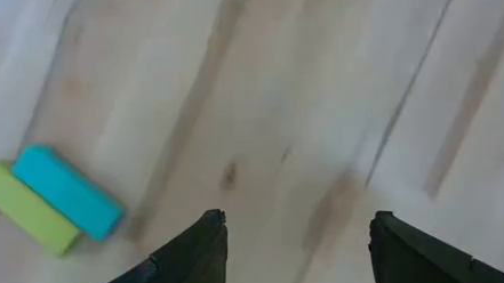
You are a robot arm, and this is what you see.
Prompt: Would choosing the cyan block at (86,204) be an error if the request was for whichever of the cyan block at (86,204) and the yellow-green block at (9,194) is further left in the image?
Response: yes

Prompt: If a divider is placed between the yellow-green block at (9,194) and the cyan block at (86,204), on which side of it in the image does the yellow-green block at (9,194) end up, left or right?
Response: left

